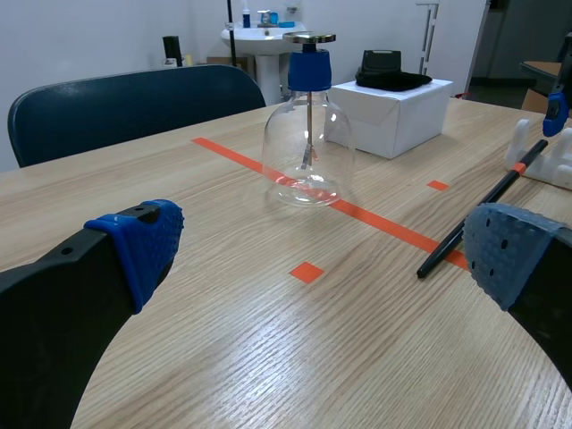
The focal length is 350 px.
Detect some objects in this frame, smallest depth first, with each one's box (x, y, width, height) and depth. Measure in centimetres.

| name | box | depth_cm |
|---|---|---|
| black device | [0, 200, 183, 229] | 6.8 |
| black device | [416, 139, 132, 140] | 29.2 |
| clear glass bottle | [263, 32, 92, 174] | 32.0 |
| white box | [329, 80, 123, 79] | 44.0 |
| black cloth | [356, 68, 77, 24] | 47.7 |
| dark blue chair | [8, 65, 257, 102] | 48.6 |
| black device | [163, 36, 19, 31] | 145.5 |
| white sink | [221, 22, 85, 83] | 176.1 |
| cardboard box | [206, 57, 42, 15] | 198.4 |

